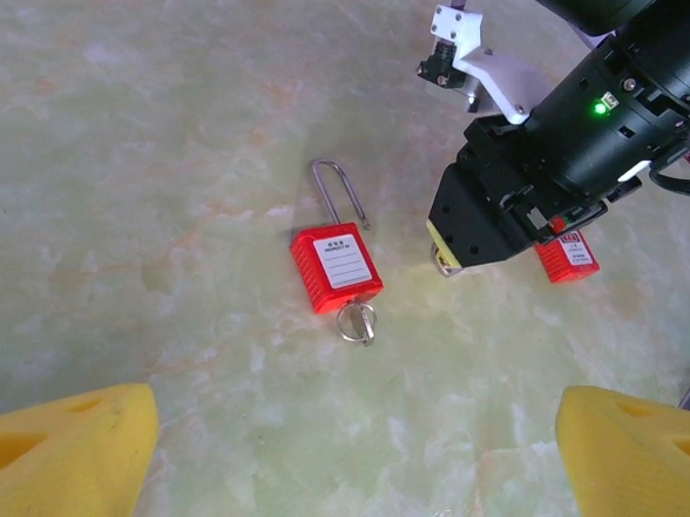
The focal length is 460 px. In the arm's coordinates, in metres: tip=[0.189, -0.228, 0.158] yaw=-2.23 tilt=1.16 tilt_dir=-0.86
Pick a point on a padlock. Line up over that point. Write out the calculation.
Padlock: at (342, 279)
Where the gripper would land: (220, 468)
Gap right in the picture: about 0.046 m
Gap up in the picture: about 0.095 m
Picture right, in the arm's axes = (cos(yaw), sin(yaw)) = (cos(-2.23), sin(-2.23)) = (-0.612, -0.790)
Picture up, in the arm's axes = (-sin(yaw), cos(yaw)) = (0.790, -0.612)
Move = gap right * picture right + gap up * picture up = 0.046 * (-0.612, -0.790) + 0.095 * (0.790, -0.612) = (0.047, -0.094) m
Target = tip + move = (0.189, -0.228) + (0.047, -0.094) = (0.236, -0.322) m
Length of the move = sqrt(0.047^2 + (-0.094)^2) = 0.105 m
Lined up to begin with (within 0.02 m)? 0.105 >= 0.02, so no
